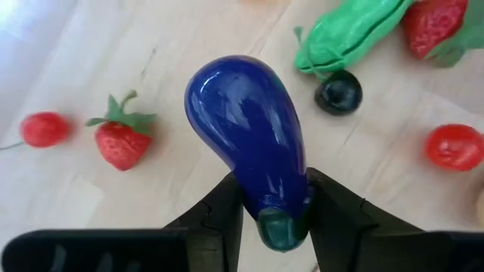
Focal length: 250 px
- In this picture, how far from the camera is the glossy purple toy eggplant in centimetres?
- about 7.8cm
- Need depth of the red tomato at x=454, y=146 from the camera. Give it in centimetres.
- about 12.0cm
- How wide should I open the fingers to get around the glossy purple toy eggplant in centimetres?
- about 2.7cm
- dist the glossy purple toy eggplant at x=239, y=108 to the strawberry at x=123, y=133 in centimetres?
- about 9.0cm
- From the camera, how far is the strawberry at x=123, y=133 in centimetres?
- about 13.8cm
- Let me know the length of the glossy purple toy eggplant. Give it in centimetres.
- about 5.9cm
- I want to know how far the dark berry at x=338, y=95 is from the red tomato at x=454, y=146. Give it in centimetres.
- about 6.1cm
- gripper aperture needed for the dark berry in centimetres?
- about 2.3cm
